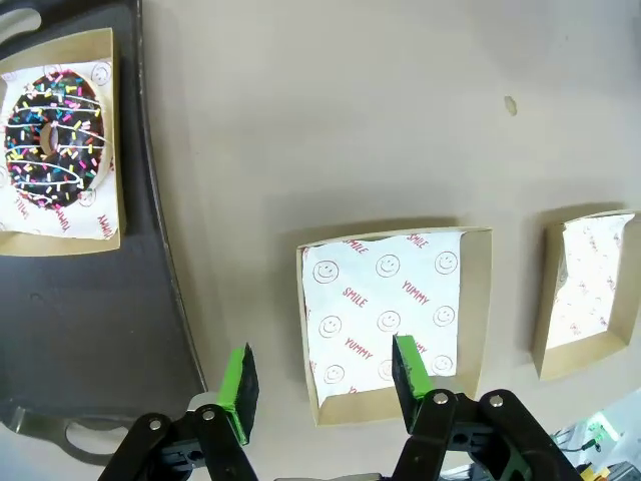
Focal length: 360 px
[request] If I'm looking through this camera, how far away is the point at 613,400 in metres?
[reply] 0.320
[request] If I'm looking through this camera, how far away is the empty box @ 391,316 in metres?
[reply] 0.267
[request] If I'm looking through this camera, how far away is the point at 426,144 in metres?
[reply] 0.237
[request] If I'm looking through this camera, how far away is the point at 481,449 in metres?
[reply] 0.089
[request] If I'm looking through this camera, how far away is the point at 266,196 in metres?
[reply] 0.240
